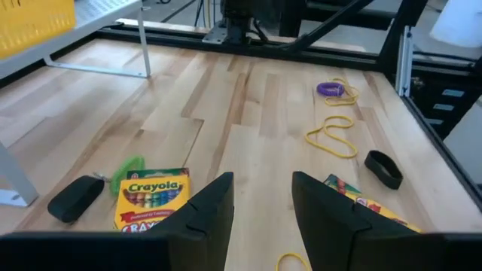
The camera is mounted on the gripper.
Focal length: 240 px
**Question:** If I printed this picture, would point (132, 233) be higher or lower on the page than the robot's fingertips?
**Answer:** lower

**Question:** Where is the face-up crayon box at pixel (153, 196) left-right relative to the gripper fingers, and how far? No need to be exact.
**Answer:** 104 millimeters left

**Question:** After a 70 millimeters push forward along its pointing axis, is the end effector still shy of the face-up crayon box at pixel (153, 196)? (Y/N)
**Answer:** Y

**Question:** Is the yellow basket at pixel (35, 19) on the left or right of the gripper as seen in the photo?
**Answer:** left

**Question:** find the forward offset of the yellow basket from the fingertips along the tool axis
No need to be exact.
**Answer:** 153 millimeters

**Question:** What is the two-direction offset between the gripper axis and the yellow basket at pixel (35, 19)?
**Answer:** 204 millimeters left and 82 millimeters up

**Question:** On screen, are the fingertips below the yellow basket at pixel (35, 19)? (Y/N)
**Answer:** Y

